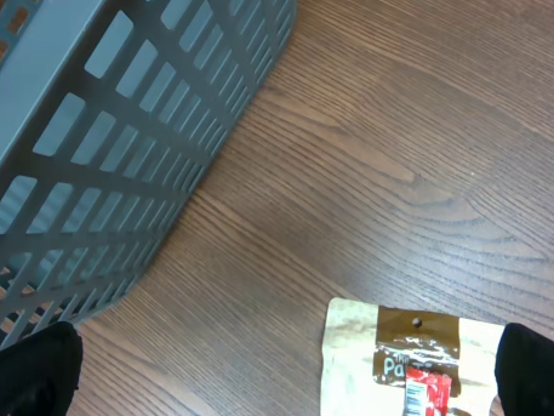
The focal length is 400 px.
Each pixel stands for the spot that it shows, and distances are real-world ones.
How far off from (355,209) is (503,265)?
0.458 ft

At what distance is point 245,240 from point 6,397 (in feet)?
1.01

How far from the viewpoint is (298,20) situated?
39.2 cm

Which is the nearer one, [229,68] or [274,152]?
[229,68]

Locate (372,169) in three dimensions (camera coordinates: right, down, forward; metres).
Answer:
(0.090, -0.037, 0.369)

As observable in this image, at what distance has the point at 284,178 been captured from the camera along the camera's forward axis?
0.38 m

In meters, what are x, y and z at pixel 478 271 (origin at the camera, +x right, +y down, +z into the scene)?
(0.180, 0.056, 0.348)

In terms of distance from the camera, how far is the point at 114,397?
38.6 centimetres

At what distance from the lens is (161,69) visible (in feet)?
0.67

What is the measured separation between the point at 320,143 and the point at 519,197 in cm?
18.6

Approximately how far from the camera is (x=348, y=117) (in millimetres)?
376

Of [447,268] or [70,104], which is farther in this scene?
[447,268]

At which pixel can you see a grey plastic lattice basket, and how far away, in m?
[76,144], 0.162 m

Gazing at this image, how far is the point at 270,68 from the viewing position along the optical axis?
1.230ft

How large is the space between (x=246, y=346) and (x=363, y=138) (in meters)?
0.22

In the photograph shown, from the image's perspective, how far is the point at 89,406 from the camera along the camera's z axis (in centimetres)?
39.0

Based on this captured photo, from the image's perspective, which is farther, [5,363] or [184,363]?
[184,363]

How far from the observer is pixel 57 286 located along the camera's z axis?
0.22m
